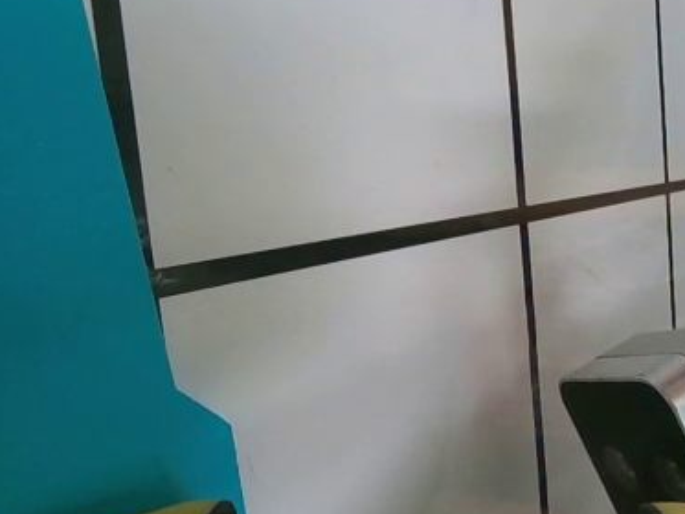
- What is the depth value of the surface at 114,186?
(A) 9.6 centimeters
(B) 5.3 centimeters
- A
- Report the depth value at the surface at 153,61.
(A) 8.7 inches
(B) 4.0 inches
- B
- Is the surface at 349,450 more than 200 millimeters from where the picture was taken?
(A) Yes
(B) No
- B
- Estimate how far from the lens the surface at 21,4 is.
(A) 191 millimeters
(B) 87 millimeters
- B
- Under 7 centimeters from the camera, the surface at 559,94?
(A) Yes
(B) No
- B
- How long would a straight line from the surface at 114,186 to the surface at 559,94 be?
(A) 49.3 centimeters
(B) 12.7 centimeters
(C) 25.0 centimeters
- B
